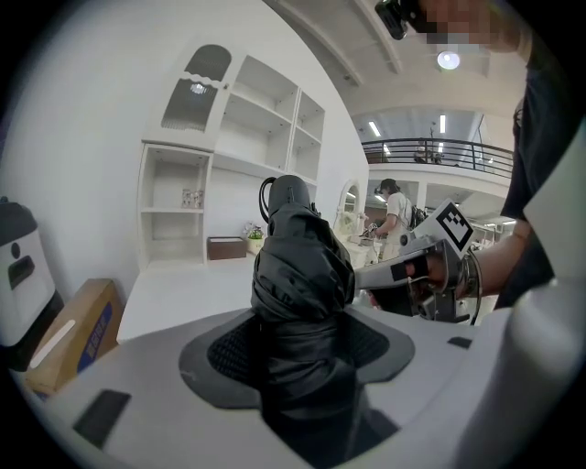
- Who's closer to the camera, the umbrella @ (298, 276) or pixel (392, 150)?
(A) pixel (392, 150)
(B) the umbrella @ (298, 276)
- B
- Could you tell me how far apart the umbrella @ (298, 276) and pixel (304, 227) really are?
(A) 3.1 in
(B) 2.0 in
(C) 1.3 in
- C
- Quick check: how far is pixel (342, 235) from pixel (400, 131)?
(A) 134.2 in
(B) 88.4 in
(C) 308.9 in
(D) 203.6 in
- D
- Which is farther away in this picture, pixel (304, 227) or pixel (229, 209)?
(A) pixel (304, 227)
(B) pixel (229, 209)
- B
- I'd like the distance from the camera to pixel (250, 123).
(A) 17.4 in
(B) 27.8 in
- B
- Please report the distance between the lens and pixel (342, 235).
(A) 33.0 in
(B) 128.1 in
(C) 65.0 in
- C
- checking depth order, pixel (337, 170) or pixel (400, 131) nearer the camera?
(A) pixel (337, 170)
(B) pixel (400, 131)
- A
